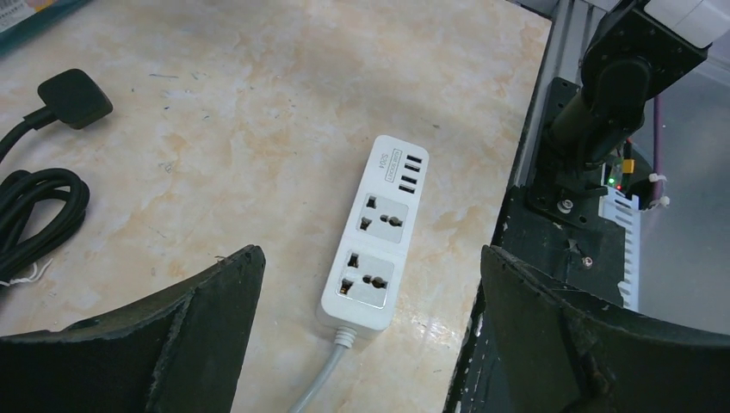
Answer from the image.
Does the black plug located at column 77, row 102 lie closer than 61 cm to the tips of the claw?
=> Yes
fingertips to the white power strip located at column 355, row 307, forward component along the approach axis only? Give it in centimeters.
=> 2.4 cm
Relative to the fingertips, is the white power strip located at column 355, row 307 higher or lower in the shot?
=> Lower
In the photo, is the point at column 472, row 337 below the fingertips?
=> Yes
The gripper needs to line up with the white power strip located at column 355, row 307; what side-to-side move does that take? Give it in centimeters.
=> 1.0 cm to the left
